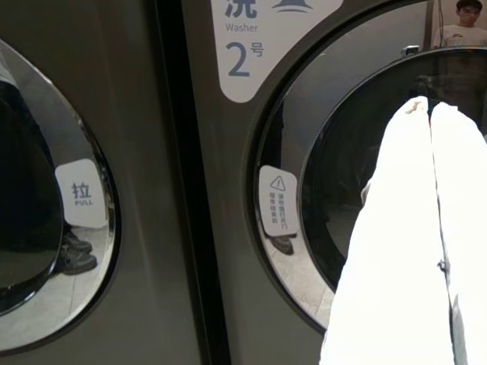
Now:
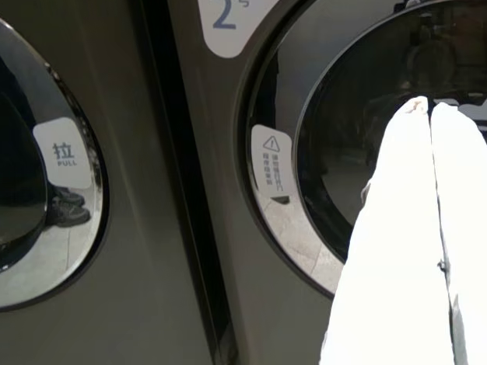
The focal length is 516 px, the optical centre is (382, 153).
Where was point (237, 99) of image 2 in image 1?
[248, 139]
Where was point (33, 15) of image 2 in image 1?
[65, 65]
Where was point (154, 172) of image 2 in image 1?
[164, 213]
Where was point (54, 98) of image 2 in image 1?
[78, 142]
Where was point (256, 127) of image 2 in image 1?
[264, 168]
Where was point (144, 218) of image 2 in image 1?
[151, 260]
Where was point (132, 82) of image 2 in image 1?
[150, 127]
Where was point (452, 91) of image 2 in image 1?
hidden
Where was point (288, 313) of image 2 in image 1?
[288, 358]
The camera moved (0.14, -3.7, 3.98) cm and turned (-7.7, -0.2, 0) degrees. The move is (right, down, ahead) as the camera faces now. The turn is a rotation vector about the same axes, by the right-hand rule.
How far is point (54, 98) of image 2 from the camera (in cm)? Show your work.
Same point in image 1: (78, 142)
Lens distortion: small
Corrected for the turn = (78, 142) rotated by (7.7, 0.2, 0) degrees = (77, 72)
Parallax in y = 72 - 98 = -26 px
Pixels from centre = 72 - 153 = -81 px
Depth = (focal length * move down - pixels from centre * move ahead) / parallax = (516 * (-3.7) - (-81) * 3.98) / (-26) = (-1909.2 - (-322.38)) / (-26) = -1586.82 / (-26) = 61.0 cm
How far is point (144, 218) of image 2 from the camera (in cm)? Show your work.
Same point in image 1: (151, 260)
Lens distortion: small
Corrected for the turn = (151, 260) rotated by (7.7, 0.2, 0) degrees = (157, 189)
Parallax in y = 189 - 218 = -29 px
Pixels from centre = 189 - 153 = 36 px
Depth = (focal length * move down - pixels from centre * move ahead) / parallax = (516 * (-3.7) - 36 * 3.98) / (-29) = (-1909.2 - 143.28) / (-29) = -2052.48 / (-29) = 70.8 cm
